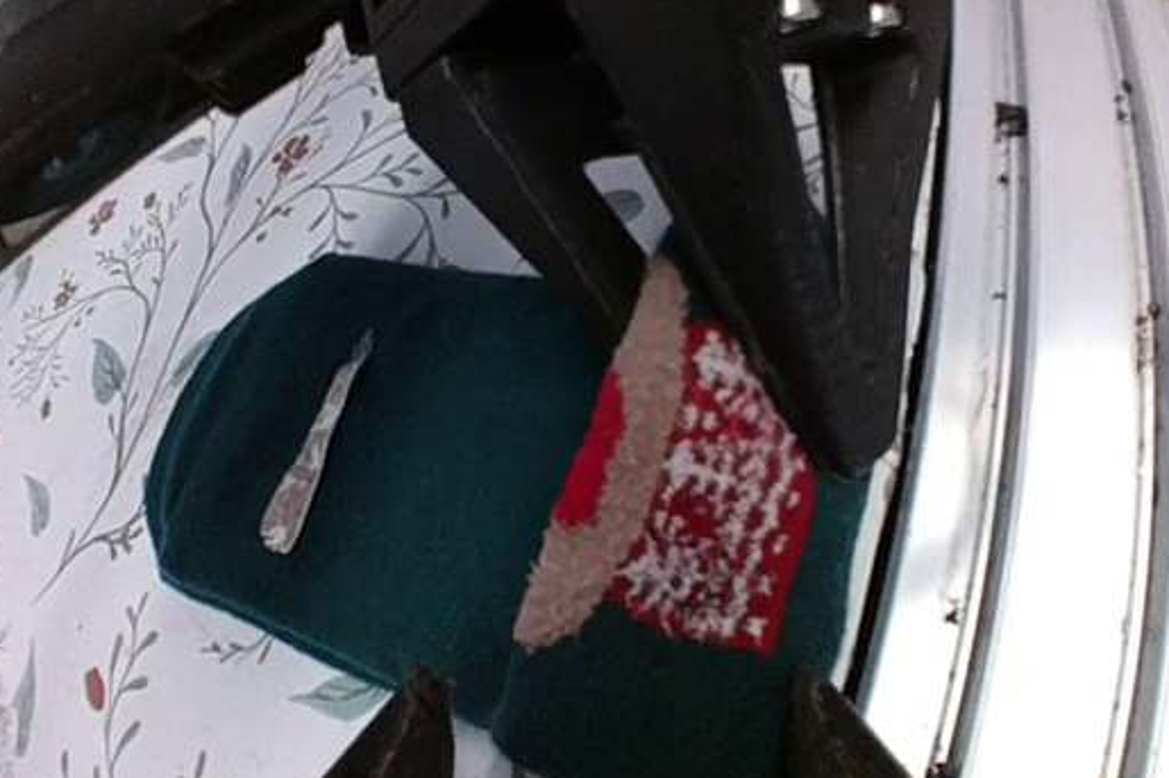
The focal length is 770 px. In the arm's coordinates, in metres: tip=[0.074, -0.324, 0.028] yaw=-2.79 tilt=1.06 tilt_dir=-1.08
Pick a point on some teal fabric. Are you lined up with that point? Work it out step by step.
Teal fabric: at (461, 434)
Spot straight below the gripper: (615, 718)
Gap right in the image ≈ -0.034 m
Gap up in the image ≈ 0.054 m
Image right, in the arm's axes = (cos(yaw), sin(yaw)) = (cos(-2.79), sin(-2.79)) = (-0.939, -0.344)
Image up, in the arm's axes = (-sin(yaw), cos(yaw)) = (0.344, -0.939)
Move = gap right * image right + gap up * image up = -0.034 * (-0.939, -0.344) + 0.054 * (0.344, -0.939) = (0.051, -0.039) m
Target = tip + move = (0.074, -0.324) + (0.051, -0.039) = (0.125, -0.363) m
Distance to move = sqrt(0.051^2 + (-0.039)^2) = 0.064 m
Lined up (within 0.02 m)? 0.064 >= 0.02, so no
